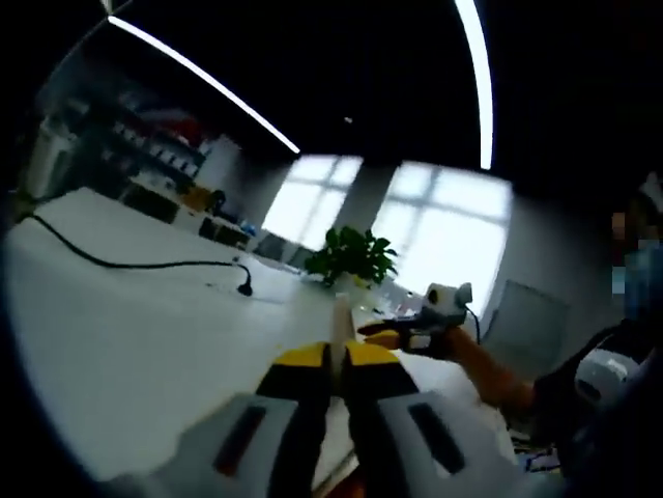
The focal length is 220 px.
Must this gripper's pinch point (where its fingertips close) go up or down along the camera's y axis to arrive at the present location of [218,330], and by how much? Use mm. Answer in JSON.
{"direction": "down", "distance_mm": 67}

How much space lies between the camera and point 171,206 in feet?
7.273

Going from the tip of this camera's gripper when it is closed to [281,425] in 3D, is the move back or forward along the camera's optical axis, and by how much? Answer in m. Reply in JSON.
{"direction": "back", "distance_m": 0.079}

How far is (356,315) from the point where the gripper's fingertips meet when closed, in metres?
0.693

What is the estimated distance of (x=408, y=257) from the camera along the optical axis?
2.614 m

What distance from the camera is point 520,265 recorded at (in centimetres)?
180.1

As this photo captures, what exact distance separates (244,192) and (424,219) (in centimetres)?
429.4

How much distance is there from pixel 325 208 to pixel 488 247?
2.529 meters

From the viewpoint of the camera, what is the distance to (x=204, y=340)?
210 mm

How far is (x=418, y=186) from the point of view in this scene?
281.3 centimetres

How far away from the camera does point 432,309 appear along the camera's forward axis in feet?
1.046

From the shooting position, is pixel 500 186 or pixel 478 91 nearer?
pixel 478 91

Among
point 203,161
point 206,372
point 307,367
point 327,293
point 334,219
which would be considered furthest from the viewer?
point 203,161

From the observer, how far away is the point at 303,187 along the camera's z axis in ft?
13.184

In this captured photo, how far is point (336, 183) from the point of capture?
11.833 feet

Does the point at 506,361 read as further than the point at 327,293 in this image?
Yes

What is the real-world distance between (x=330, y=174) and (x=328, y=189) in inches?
12.26

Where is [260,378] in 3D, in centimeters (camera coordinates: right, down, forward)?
(-8.6, 14.7, 19.8)

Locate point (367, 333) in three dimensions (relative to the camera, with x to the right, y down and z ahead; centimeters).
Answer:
(4.6, 13.6, 31.5)

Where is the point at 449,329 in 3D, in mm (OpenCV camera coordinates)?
(180, 134, 297)

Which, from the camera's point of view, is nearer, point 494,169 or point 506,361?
point 506,361

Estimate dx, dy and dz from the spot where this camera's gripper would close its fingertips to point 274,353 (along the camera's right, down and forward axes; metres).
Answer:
(-0.087, 0.101, 0.147)

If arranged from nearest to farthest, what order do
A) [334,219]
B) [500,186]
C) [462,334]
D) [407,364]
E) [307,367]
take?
[307,367] < [462,334] < [407,364] < [500,186] < [334,219]

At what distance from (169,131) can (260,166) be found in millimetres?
2581

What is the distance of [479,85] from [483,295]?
209.7cm

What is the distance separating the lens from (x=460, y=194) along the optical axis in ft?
8.044

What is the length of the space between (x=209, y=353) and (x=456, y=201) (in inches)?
114.53
